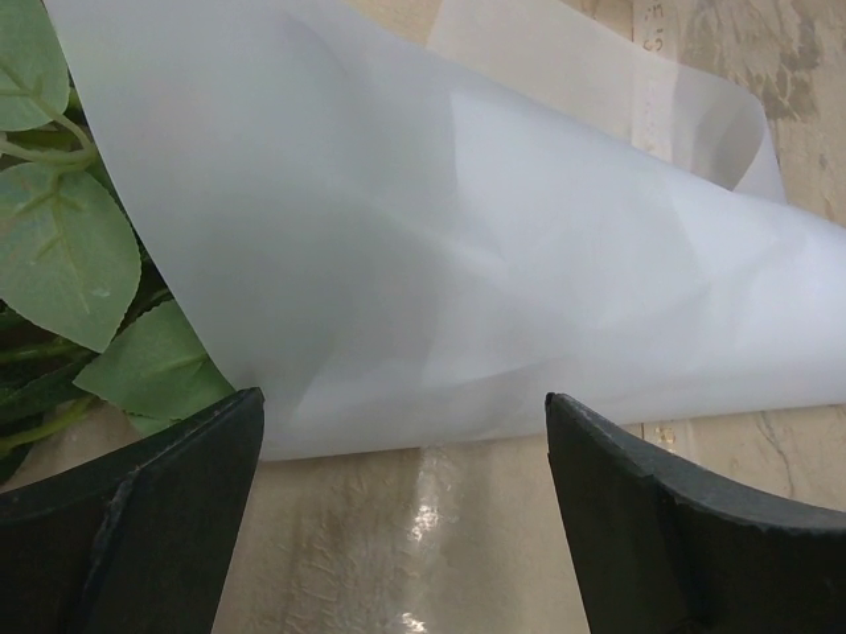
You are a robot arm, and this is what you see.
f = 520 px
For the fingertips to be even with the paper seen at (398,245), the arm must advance 0.021 meters.
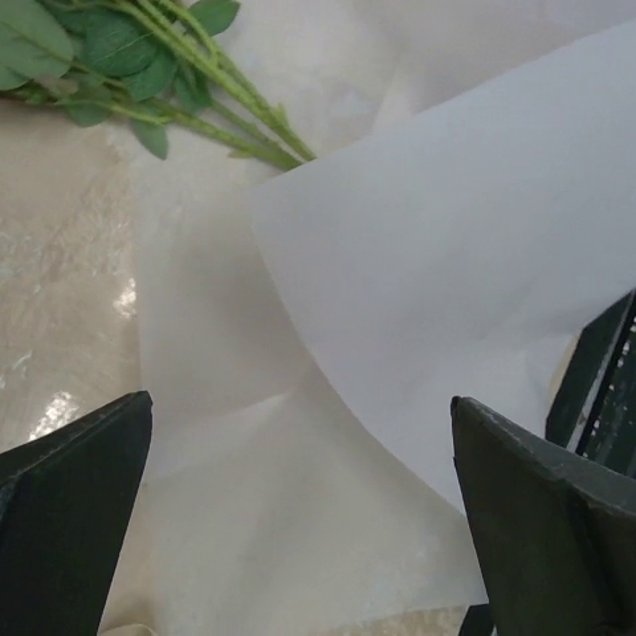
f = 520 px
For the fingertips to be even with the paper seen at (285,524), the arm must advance 0.037 meters.
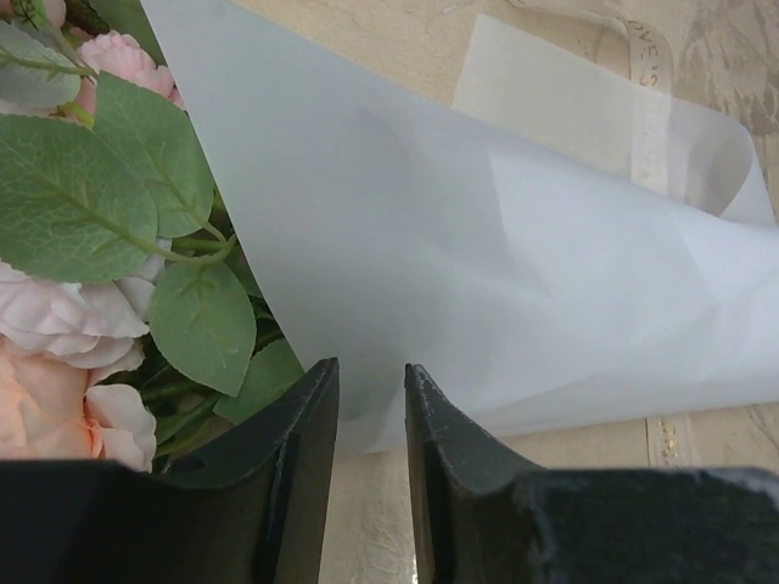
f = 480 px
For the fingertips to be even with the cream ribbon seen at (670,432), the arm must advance 0.030 meters.
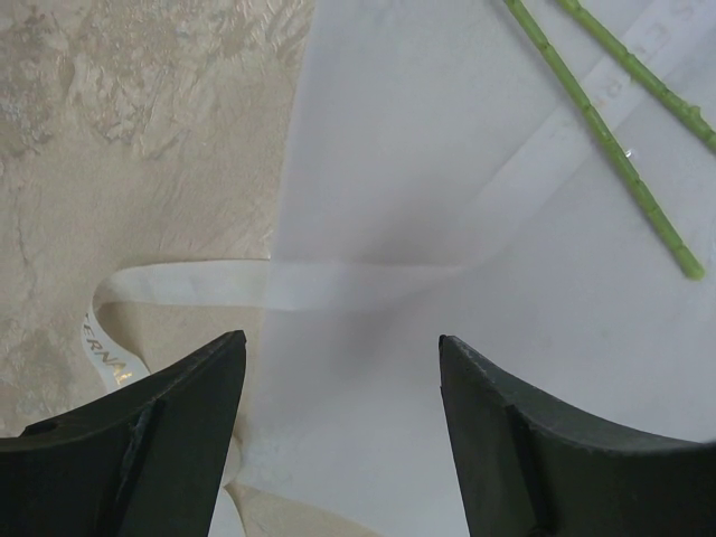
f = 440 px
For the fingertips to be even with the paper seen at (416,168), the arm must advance 0.089 meters.
